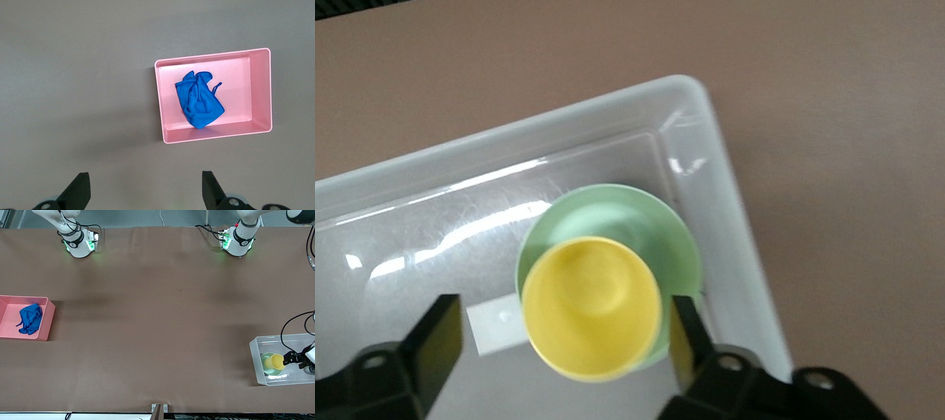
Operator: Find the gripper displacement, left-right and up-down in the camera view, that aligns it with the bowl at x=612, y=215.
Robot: 2.5 cm right and 0.8 cm up
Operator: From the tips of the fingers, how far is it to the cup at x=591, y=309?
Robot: approximately 13.6 cm
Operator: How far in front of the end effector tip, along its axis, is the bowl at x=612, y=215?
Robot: approximately 16.8 cm
